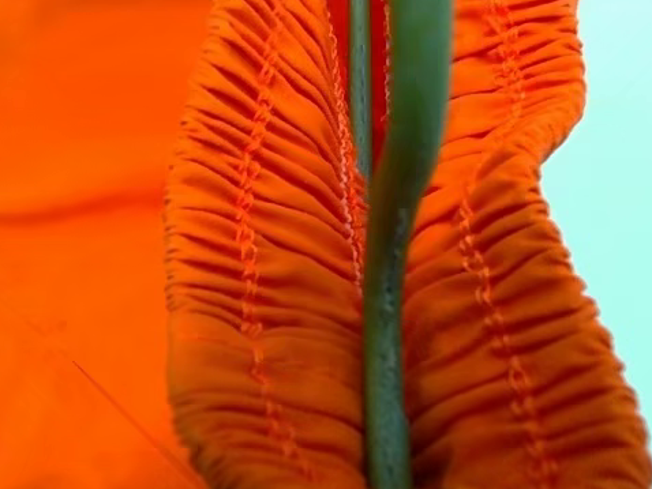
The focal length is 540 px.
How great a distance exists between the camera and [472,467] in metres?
0.102

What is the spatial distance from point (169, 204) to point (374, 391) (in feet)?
0.196

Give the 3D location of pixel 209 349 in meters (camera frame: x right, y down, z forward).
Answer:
(-0.023, 0.021, 0.105)

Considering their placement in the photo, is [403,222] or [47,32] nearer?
[403,222]

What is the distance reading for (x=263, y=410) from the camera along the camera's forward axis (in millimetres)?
102

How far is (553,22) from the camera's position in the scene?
0.132m

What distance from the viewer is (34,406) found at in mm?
183

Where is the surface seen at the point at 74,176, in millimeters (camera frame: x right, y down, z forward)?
(-90, -24, 191)

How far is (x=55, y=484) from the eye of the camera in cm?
17.4

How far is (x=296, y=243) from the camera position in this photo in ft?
0.399

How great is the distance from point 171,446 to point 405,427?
0.107m

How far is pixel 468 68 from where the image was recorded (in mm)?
132

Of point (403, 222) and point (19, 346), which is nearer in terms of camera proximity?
point (403, 222)

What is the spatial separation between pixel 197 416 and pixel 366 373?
0.034 meters

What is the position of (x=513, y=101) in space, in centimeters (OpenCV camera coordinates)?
(4.5, -3.4, 12.9)

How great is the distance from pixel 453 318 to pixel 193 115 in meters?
0.072

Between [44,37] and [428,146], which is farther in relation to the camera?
[44,37]

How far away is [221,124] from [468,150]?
0.187 feet

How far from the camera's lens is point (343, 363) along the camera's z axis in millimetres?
113

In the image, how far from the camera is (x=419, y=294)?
11.7 centimetres

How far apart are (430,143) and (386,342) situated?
0.145 ft
